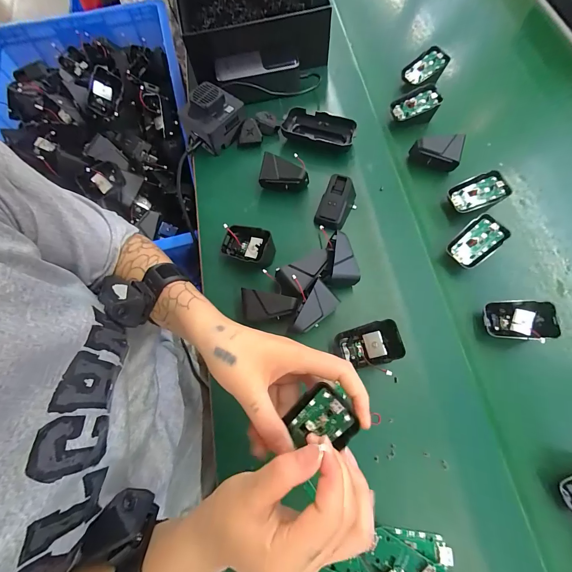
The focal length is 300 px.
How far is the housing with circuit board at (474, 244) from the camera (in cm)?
38.7
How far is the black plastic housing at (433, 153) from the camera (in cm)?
43.7
